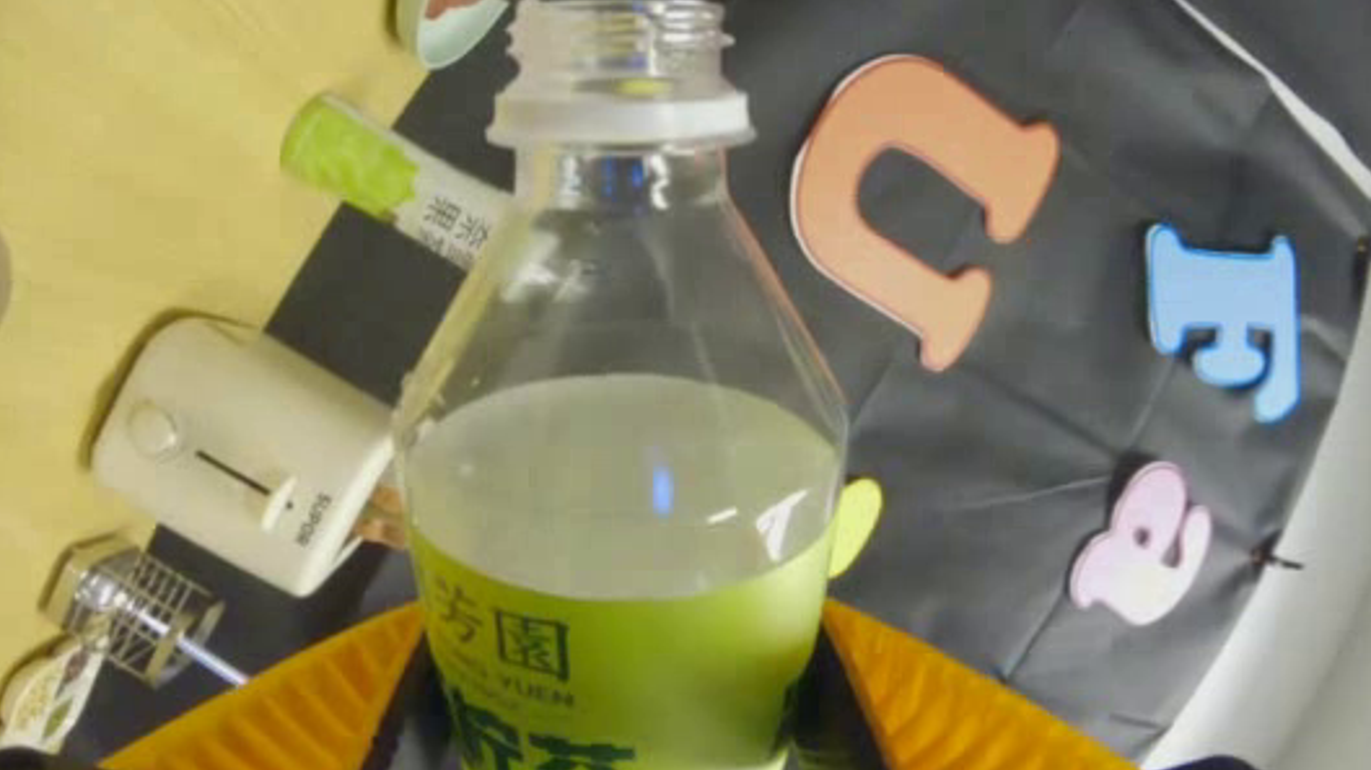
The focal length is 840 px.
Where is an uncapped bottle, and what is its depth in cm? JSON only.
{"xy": [618, 493], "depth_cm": 9.3}
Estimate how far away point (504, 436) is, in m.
0.097
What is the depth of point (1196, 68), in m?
0.873
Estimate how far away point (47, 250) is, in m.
0.387
